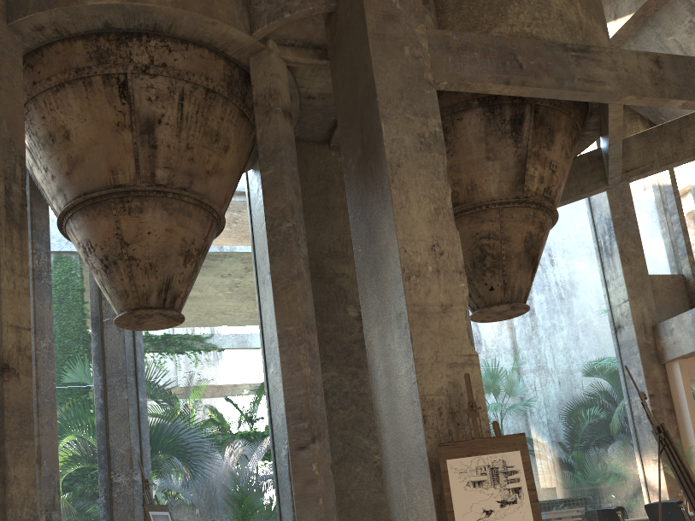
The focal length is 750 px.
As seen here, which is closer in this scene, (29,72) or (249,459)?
(29,72)

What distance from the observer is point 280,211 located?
27.0 feet

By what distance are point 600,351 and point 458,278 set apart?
5380 centimetres

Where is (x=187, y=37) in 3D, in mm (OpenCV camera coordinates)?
(-1731, -2378, 8555)

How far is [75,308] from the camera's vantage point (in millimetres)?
44316

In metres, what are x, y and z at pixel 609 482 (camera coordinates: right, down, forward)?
(17.55, 14.82, 49.11)

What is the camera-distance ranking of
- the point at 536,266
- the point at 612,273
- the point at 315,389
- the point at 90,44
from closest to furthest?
the point at 315,389 < the point at 90,44 < the point at 536,266 < the point at 612,273

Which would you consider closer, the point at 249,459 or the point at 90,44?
the point at 90,44

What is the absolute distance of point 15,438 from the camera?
648 centimetres

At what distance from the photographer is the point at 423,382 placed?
6.35 metres

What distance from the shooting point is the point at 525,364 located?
5397cm

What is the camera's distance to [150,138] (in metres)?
8.48

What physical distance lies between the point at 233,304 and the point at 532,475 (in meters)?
46.7

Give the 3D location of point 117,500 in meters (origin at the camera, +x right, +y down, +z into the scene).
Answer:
(-3.32, 3.44, 10.36)

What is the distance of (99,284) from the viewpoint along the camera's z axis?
348 inches

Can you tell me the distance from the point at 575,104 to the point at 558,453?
47.2 meters

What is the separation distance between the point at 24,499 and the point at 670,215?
13077 millimetres

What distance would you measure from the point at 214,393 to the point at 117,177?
1738 inches

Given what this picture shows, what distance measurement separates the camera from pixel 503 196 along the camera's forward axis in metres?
10.0

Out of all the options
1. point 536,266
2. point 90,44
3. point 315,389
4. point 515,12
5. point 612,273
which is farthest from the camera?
point 612,273

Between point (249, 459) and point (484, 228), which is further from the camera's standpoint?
point (249, 459)

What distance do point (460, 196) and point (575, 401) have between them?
46.4 meters

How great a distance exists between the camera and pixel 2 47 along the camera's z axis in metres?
7.86
